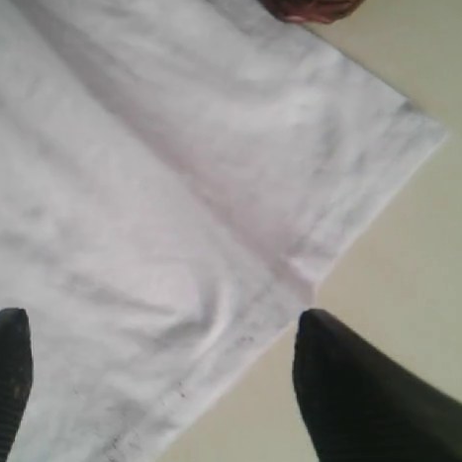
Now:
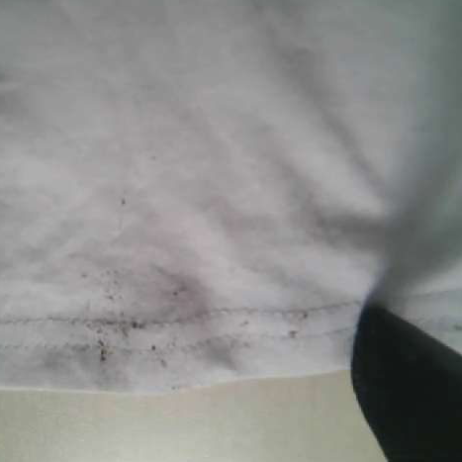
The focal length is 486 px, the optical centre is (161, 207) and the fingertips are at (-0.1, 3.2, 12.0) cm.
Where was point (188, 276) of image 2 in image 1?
[123, 401]
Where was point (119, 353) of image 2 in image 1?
[123, 457]
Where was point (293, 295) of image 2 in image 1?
[169, 378]
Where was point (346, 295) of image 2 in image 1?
[189, 362]
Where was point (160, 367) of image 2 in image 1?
[140, 451]
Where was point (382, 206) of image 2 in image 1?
[173, 317]
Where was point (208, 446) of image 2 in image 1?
out of view
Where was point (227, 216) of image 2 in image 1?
[119, 365]
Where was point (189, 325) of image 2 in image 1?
[139, 423]
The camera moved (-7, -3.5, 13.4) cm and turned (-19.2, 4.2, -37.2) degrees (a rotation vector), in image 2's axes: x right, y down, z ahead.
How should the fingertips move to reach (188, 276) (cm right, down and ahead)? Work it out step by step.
Same point in image 1: (123, 401)
Lens distortion: small
Without the rotation = (123, 401) rotated by (19.2, -4.2, 37.2) degrees = (37, 171)
Disparity in x = 37 − 188 = -151 px
Pixels from centre = 37 − 161 = -124 px
Depth = (focal length × move right − pixels from centre × move ahead) ÷ disparity = (486 × (-7) − (-124) × 13.4) ÷ (-151) = (-3402 − (-1661.6)) ÷ (-151) = -1740.4 ÷ (-151) = 11.5 cm
Right of the camera = (x − centre x) × depth ÷ focal length = (188 − 161) × 11.5 ÷ 486 = 0.6 cm
Down from the camera = (y − centre y) × depth ÷ focal length = (276 − 207) × 11.5 ÷ 486 = 1.6 cm
Offset = (right, down, depth) − fingertips = (0.6, 1.6, 11.5) − (-0.1, 3.2, 12.0) = (0.7, -1.6, -0.5) cm
Between the fingers? maybe
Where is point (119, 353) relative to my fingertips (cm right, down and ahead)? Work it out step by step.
Same point in image 1: (123, 457)
Lens distortion: small
Without the rotation = (123, 457) rotated by (19.2, -4.2, 37.2) degrees = (9, 211)
Disparity in y = 211 − 353 = -142 px
Pixels from centre = 211 − 207 = 4 px
Depth = (focal length × move down − pixels from centre × move ahead) ÷ disparity = (486 × (-3.5) − 4 × 13.4) ÷ (-142) = (-1701 − 53.6) ÷ (-142) = -1754.6 ÷ (-142) = 12.4 cm
Right of the camera = (x − centre x) × depth ÷ focal length = (119 − 161) × 12.4 ÷ 486 = -1.1 cm
Down from the camera = (y − centre y) × depth ÷ focal length = (353 − 207) × 12.4 ÷ 486 = 3.7 cm
Offset = (right, down, depth) − fingertips = (-1.1, 3.7, 12.4) − (-0.1, 3.2, 12.0) = (-1.0, 0.5, 0.4) cm
Between the fingers? yes
